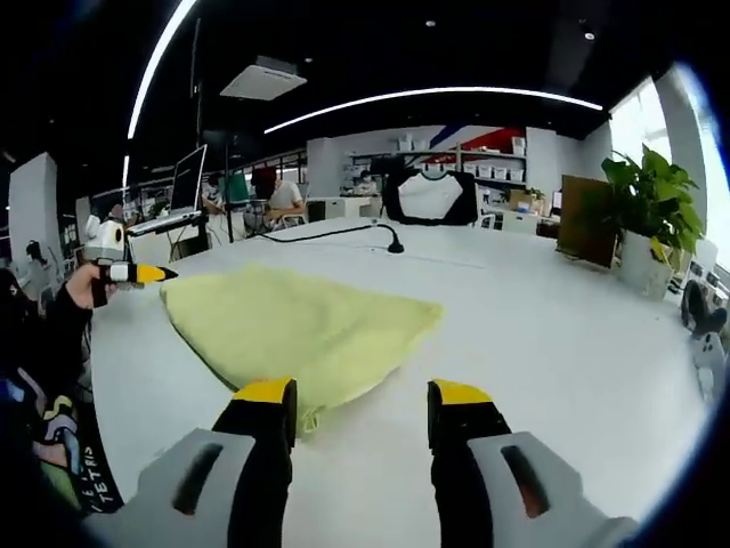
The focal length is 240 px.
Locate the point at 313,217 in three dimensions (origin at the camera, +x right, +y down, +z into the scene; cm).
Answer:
(-83.0, -91.9, 388.2)

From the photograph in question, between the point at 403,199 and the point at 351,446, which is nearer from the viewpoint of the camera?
the point at 351,446

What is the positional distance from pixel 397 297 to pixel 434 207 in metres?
0.89

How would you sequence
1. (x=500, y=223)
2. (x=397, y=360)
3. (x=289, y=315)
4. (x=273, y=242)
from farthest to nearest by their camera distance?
(x=500, y=223), (x=273, y=242), (x=289, y=315), (x=397, y=360)

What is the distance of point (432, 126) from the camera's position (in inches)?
183.39

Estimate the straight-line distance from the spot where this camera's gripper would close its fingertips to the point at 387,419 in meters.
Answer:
0.05

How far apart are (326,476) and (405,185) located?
4.009ft

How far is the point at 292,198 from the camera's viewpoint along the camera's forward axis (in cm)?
233.3

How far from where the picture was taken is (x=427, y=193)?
1109 mm

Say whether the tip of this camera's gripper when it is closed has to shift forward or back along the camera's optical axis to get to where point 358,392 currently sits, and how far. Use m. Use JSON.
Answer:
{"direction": "forward", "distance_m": 0.020}

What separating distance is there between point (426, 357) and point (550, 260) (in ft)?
1.71

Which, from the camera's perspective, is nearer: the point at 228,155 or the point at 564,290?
the point at 564,290

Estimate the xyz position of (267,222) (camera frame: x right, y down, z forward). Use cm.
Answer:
(-94.2, -49.9, 220.8)

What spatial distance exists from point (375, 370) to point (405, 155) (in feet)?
18.86

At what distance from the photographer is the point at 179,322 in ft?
0.77

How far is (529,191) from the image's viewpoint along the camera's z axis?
7.579 ft

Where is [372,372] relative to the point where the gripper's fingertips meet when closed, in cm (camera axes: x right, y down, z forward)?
(-0.4, 2.1, 4.5)

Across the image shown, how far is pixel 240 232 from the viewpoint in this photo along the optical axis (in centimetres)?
213.4

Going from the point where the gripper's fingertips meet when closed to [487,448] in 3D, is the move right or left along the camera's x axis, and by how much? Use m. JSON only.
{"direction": "right", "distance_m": 0.026}

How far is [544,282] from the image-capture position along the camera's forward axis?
35.2cm

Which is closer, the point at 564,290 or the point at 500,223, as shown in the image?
the point at 564,290

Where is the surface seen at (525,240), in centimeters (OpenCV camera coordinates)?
(58.1, -11.5, 71.3)

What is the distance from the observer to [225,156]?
160.3 cm

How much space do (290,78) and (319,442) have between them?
3523 mm

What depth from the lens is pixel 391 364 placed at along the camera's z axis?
187 mm

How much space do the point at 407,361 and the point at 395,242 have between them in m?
0.37

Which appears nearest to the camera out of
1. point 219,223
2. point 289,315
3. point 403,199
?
point 289,315
